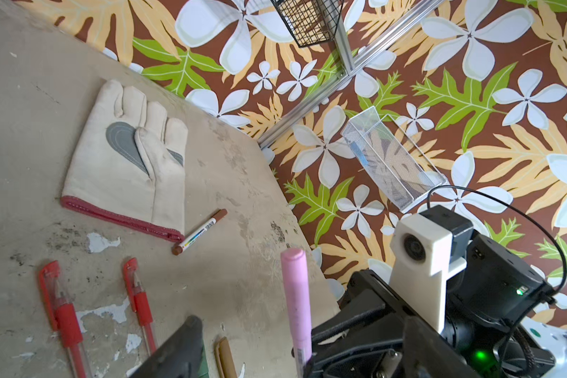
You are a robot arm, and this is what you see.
In the end effector frame, the vertical misalignment between the approach axis and the bare-tipped pink pen at pixel column 294, row 262 is 10 mm up.
In the end effector frame, the vertical misalignment between the approach axis and the gold pen at pixel column 222, row 351 is 192 mm down.
The forward offset of the gold pen at pixel column 222, row 351 from the gripper's fingertips along the gripper's axis is 117 mm.
The approach depth from the fingertips to the bare-tipped pink pen at pixel column 294, row 262 is about 28 mm.
The brown-ended white marker at pixel column 220, row 214 lies ahead of the gripper tips, along the gripper axis, by 299 mm.
